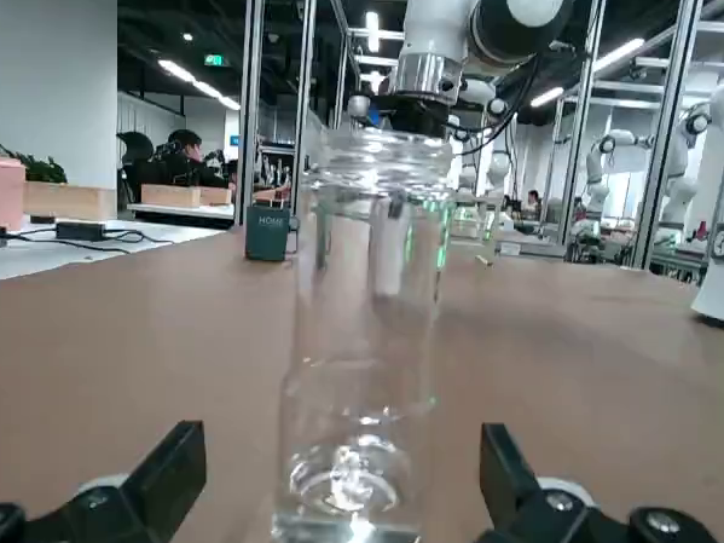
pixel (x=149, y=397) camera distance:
303mm
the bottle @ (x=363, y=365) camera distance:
169mm
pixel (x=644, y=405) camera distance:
355mm
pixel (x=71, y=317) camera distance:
450mm
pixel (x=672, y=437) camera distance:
306mm
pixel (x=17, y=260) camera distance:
713mm
